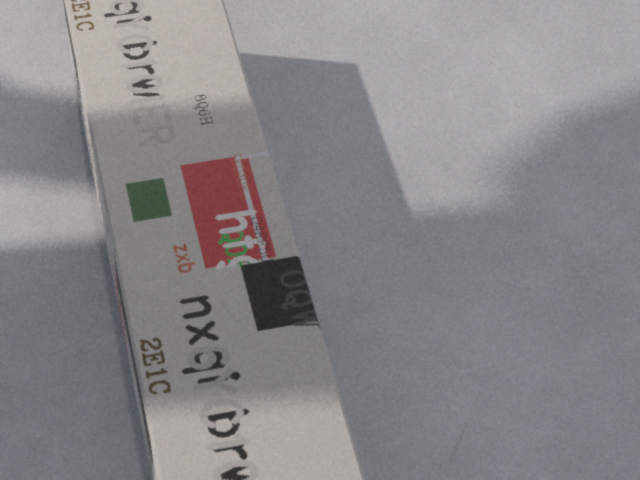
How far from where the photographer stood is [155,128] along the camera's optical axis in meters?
0.44

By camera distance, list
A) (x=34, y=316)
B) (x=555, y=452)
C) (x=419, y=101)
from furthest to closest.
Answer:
(x=419, y=101) > (x=34, y=316) > (x=555, y=452)

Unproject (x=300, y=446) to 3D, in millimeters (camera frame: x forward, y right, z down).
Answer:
(370, -4, 47)

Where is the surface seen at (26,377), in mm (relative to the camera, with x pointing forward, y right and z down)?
(428, -78, 36)

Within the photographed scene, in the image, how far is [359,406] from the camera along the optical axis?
1.388ft

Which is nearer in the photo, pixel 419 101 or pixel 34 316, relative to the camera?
pixel 34 316

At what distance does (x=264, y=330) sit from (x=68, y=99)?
0.14 m

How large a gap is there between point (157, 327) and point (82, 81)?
0.09 metres

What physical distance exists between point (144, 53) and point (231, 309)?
97 millimetres

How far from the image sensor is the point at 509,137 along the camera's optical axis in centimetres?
48.9

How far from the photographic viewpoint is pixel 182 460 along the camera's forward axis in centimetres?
36.7

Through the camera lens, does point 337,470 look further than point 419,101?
No

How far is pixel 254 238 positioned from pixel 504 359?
0.08 metres

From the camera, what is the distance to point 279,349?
38.9 centimetres

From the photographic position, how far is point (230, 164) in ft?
1.41

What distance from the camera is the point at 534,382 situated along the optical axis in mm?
429

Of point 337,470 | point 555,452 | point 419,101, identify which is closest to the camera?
point 337,470

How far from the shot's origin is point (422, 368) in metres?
0.43

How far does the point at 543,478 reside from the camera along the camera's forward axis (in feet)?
1.34

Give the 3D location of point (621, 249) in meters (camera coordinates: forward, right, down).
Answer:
(0.460, 0.086, 0.003)

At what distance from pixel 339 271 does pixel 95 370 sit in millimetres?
74

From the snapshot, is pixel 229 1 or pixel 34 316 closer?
pixel 34 316
